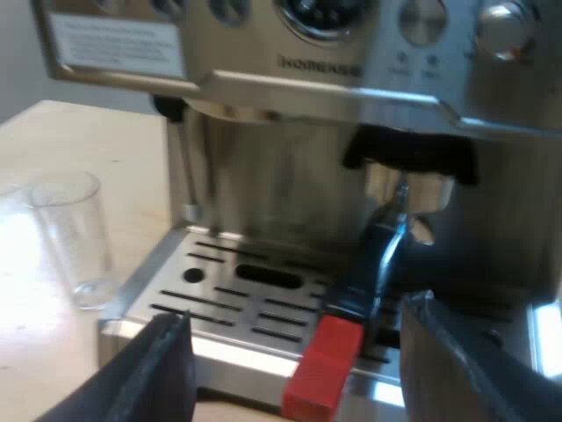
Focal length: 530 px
(1) In this picture, how far from the camera is the dark-handled metal holder at (373, 255)? Roughly is fine.
Solution: 28 cm
(2) In this picture, how far from the camera is the point at (436, 385)? Roughly is fine.
Solution: 10 cm
(3) In this picture, how far from the camera is the stainless espresso machine at (290, 185)? Roughly is fine.
Solution: 42 cm
(4) In this picture, how far from the camera is the point at (106, 206)? Roughly is fine.
Solution: 60 cm
(5) In this picture, how far from the camera is the point at (430, 54)? Roughly is fine.
Solution: 23 cm
(6) In this picture, how far from the camera is the point at (257, 134)? Roughly is fine.
Solution: 41 cm
(7) Measure how far the point at (430, 54) and the dark-handled metal holder at (373, 255) are from each other. Roughly is fine.
Solution: 10 cm
